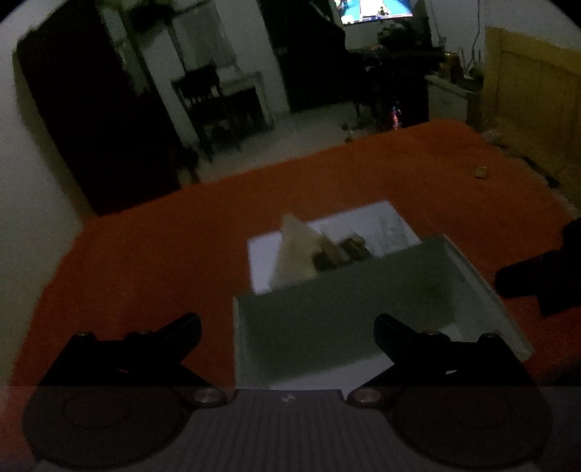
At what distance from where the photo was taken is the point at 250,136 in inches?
118.70

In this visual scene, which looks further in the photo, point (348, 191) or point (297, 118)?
point (297, 118)

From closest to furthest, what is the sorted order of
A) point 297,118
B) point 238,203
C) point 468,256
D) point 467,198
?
point 468,256 → point 467,198 → point 238,203 → point 297,118

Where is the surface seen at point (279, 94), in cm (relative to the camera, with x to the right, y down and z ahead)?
(-18.3, -193.8, 297.9)

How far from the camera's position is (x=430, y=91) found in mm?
1032

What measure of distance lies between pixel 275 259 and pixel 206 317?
6.96 inches

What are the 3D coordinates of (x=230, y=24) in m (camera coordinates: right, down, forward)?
(-0.734, -2.610, 2.261)

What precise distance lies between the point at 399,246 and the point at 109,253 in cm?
80.8

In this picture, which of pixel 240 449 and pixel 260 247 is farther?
pixel 260 247

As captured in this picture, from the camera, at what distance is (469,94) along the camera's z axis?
0.774 meters

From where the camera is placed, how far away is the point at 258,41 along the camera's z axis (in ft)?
8.184

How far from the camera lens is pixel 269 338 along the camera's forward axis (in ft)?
1.380

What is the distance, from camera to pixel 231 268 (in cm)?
55.3

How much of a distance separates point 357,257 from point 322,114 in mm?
3079

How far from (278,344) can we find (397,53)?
1.714 meters

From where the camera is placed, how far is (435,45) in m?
1.162

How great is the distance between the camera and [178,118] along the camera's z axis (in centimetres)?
278.0

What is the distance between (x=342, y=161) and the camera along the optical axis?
755 millimetres

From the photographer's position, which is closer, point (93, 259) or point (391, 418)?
point (391, 418)

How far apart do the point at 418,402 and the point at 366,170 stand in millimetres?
712

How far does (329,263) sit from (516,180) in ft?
1.964

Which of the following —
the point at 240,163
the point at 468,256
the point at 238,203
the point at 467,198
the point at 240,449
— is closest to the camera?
the point at 240,449

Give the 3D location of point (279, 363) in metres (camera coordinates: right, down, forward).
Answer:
(-0.023, 0.173, 0.398)
